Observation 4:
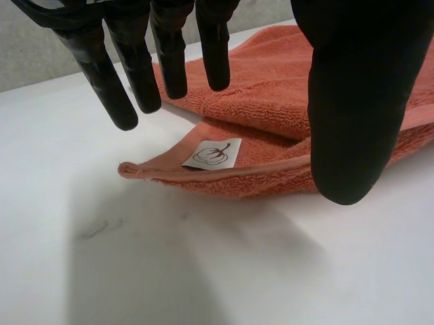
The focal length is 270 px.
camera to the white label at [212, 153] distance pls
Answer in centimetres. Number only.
20
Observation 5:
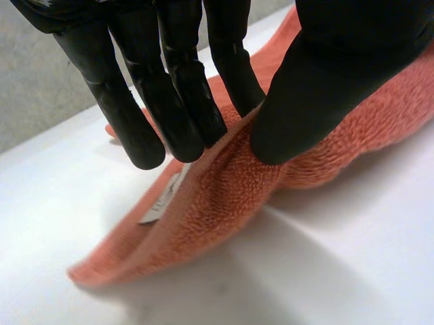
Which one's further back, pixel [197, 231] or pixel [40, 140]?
pixel [40, 140]
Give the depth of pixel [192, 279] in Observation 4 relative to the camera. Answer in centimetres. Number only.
12
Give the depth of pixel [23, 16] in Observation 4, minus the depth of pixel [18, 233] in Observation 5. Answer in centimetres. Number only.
28
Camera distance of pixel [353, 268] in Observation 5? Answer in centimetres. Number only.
11
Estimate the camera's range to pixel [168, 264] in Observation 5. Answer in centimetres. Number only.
14
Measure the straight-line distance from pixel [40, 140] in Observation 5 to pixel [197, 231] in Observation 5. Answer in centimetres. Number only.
52
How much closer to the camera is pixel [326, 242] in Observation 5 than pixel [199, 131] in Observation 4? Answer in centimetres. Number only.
10
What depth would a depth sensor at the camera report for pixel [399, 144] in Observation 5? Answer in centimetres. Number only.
17
